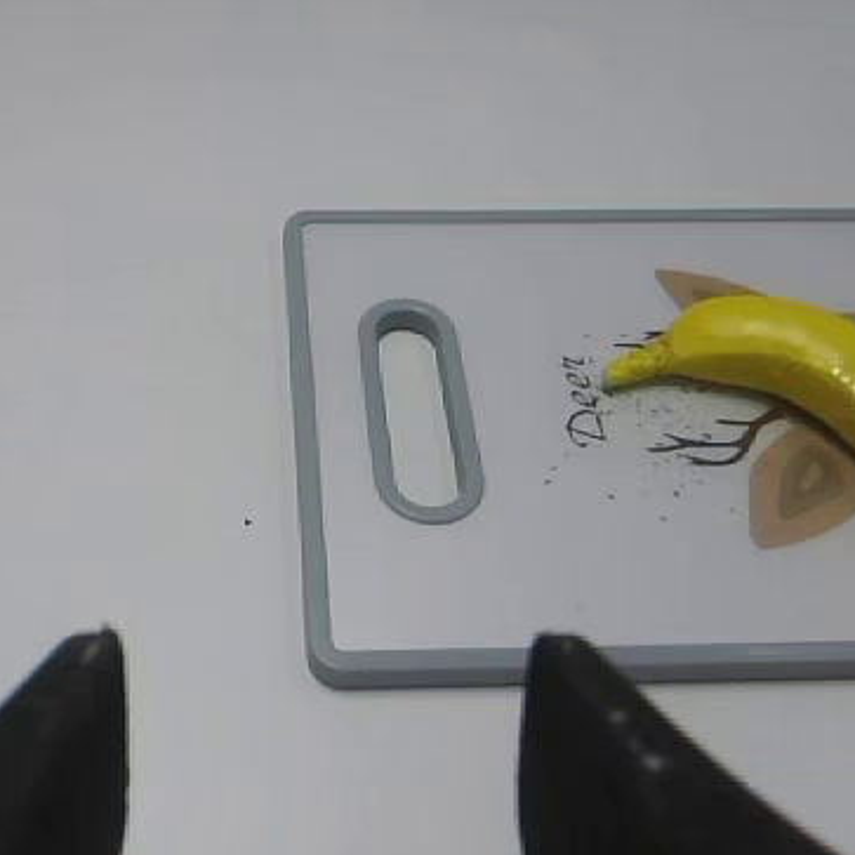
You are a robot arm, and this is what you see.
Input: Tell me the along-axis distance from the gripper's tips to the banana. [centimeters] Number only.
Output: 31.0
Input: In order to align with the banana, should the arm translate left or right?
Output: right
